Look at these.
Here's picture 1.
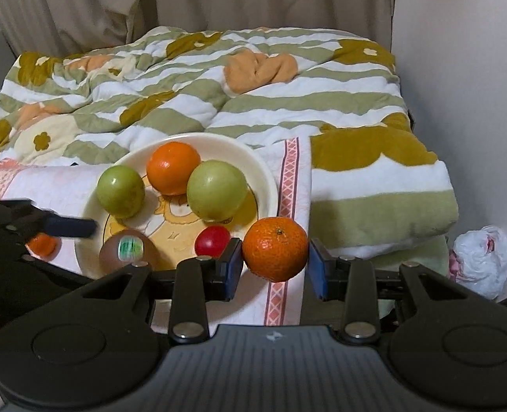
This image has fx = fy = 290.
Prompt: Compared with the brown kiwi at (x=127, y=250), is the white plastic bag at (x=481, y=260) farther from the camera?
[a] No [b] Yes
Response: b

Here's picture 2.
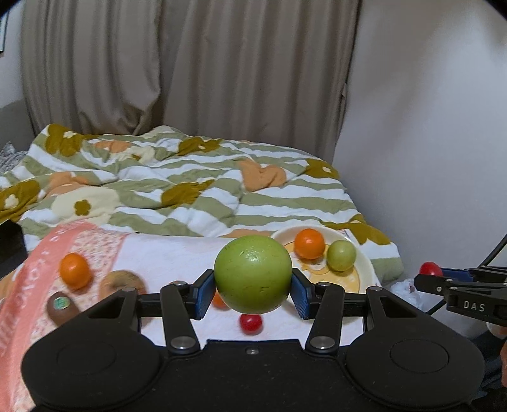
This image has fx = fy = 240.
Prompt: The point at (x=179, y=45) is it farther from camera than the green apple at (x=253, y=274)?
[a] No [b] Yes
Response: b

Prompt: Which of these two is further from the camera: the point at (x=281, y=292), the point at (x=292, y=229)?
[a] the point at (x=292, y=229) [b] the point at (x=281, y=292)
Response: a

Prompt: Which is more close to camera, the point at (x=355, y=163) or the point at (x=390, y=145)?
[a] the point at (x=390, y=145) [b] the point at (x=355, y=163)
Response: a

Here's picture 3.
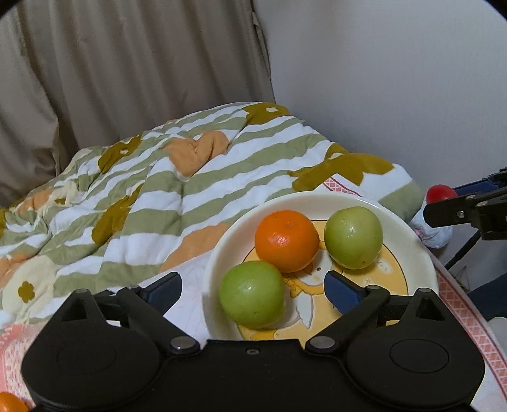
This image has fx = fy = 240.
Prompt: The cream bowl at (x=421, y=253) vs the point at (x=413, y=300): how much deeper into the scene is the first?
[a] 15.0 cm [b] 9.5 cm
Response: b

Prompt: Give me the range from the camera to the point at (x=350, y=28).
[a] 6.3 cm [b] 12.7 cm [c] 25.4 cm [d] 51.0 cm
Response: d

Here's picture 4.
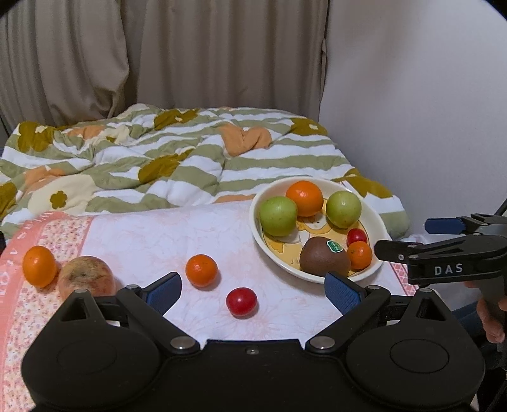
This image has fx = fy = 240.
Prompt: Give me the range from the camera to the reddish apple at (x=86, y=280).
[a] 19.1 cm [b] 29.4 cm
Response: a

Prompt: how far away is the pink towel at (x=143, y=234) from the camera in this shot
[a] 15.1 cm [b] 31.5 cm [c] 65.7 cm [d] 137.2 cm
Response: b

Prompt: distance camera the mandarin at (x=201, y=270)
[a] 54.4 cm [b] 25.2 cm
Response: b

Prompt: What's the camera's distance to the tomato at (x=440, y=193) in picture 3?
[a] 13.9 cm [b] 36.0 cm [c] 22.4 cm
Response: a

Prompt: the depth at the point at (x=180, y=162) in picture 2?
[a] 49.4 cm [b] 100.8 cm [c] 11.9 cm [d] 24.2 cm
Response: b

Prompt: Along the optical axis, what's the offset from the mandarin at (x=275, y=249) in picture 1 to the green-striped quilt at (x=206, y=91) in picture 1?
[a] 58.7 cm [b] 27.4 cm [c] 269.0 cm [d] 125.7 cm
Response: a

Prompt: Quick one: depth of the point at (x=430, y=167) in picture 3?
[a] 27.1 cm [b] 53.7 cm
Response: b

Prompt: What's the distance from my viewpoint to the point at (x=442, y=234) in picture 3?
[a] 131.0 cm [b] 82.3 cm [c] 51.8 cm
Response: c

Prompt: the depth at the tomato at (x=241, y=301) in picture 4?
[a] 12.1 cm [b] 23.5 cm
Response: b

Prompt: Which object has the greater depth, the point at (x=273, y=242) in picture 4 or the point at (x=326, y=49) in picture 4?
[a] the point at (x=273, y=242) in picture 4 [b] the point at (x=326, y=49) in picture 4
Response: b

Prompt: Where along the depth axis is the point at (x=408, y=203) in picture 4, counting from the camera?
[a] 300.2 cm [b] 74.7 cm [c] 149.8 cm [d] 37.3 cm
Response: b

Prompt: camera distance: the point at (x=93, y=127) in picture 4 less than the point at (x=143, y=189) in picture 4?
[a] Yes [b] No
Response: b

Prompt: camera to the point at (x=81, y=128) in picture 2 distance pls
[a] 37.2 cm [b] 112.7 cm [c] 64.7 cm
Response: b

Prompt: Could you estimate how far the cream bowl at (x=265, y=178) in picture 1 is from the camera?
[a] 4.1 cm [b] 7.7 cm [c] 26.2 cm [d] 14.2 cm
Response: c

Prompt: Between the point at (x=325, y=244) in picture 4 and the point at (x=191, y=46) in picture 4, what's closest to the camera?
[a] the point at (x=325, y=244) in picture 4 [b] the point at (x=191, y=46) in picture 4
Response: a

